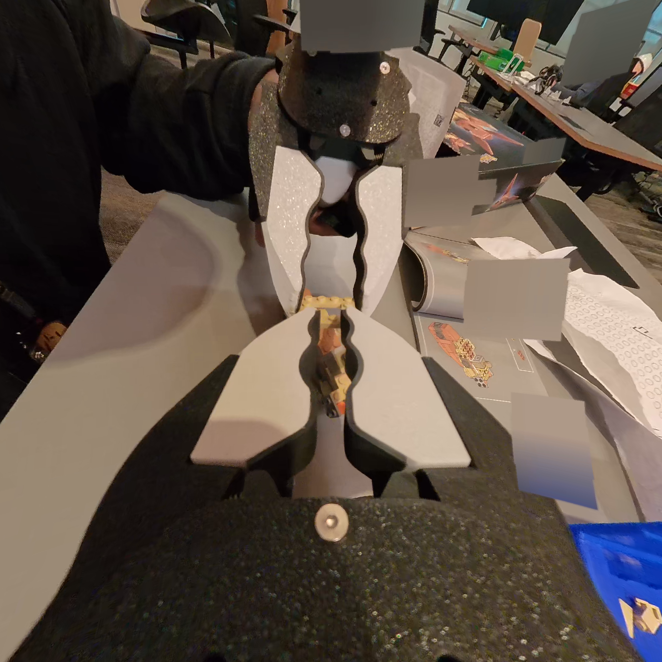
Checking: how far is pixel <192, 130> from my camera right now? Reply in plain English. From the viewpoint of this photo, pixel <192, 130> is 26.0 centimeters away.
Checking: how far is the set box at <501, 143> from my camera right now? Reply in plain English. From the viewpoint of this photo, the set box at <501, 143> is 45.7 centimeters away.
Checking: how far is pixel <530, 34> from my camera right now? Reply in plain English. From the viewpoint of this photo, pixel <530, 34> is 242.6 centimeters away.
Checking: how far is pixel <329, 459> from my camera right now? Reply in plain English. From the viewpoint of this photo, pixel <329, 459> is 18.9 centimeters away.
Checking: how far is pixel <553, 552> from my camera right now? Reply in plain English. From the viewpoint of this photo, pixel <553, 552> is 5.0 centimeters away.
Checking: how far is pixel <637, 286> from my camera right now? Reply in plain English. From the viewpoint of this photo, pixel <637, 286> is 44.0 centimeters away.
